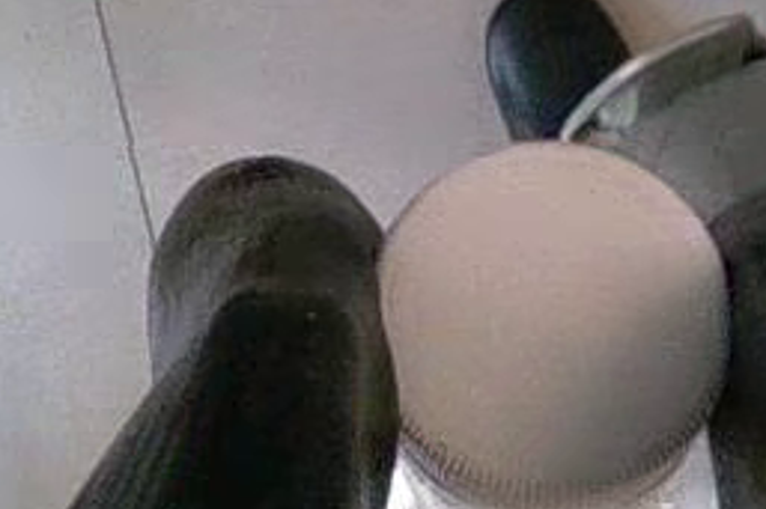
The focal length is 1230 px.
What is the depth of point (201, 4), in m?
0.647
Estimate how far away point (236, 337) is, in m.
0.073
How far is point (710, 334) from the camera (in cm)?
8.8
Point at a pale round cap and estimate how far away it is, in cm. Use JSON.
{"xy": [549, 281], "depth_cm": 9.1}
